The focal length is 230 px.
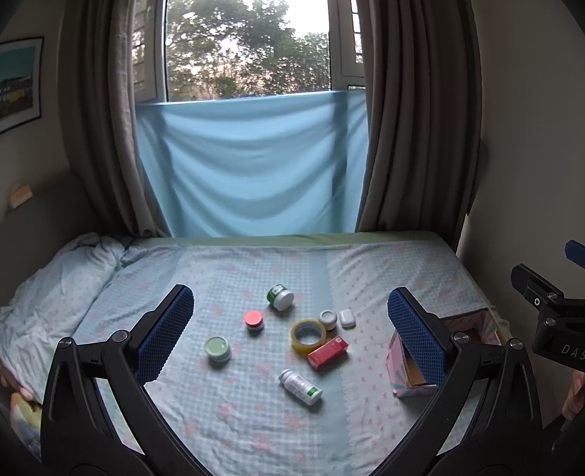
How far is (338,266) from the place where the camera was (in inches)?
33.62

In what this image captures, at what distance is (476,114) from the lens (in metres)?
0.657

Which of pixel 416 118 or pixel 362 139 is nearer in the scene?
pixel 416 118

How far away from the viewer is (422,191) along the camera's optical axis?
95.2 cm

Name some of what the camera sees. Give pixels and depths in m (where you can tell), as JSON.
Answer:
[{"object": "white bottle", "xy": [300, 387], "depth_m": 0.454}, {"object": "bed", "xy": [254, 424]}]

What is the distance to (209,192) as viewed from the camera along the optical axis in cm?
117.6

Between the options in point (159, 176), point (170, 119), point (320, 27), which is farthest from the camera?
point (159, 176)

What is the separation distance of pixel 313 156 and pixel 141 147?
93.2cm

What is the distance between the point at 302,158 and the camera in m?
1.078

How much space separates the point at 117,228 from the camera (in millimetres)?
1066

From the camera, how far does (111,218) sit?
104.0 cm

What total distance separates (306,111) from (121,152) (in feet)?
2.927

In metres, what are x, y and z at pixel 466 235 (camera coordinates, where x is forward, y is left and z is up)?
(0.935, -0.887, -0.003)

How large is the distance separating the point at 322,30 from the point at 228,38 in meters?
0.460

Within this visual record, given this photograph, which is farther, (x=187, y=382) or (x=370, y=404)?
(x=187, y=382)

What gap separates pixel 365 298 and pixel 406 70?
865 millimetres

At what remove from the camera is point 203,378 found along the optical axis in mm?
498

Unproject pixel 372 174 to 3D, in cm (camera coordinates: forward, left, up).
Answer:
(92.4, -34.5, 26.6)
